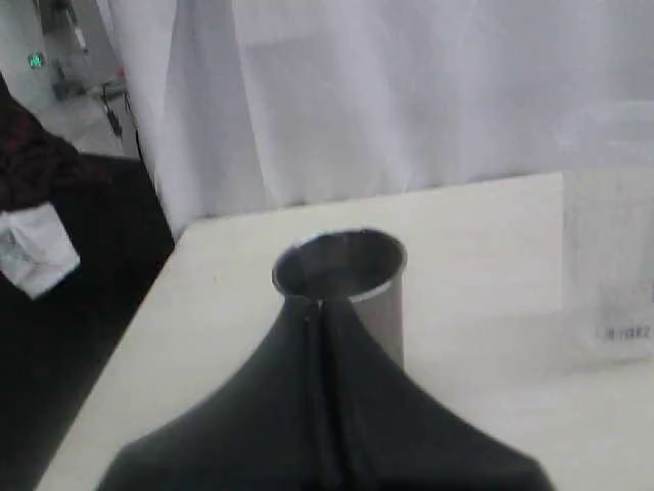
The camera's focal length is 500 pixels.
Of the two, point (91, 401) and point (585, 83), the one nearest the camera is point (91, 401).
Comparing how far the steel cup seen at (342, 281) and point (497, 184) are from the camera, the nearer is the steel cup seen at (342, 281).
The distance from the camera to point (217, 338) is 18.6 inches.
